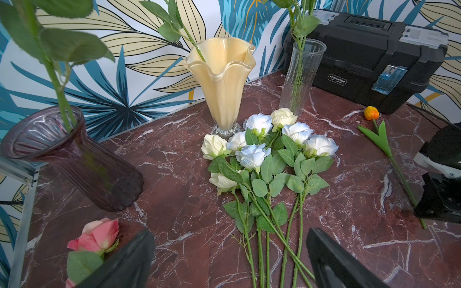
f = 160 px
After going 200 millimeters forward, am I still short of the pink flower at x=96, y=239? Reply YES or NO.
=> NO
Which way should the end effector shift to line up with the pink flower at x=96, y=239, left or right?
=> Left
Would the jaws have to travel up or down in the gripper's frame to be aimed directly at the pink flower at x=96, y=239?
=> Down
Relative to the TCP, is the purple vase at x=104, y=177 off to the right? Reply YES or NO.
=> NO
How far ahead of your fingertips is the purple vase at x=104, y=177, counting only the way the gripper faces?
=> 0.181 meters
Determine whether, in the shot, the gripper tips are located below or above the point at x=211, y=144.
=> Below
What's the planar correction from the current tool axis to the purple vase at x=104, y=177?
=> 0.236 meters left, 0.102 meters down
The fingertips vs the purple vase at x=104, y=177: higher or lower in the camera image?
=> Lower
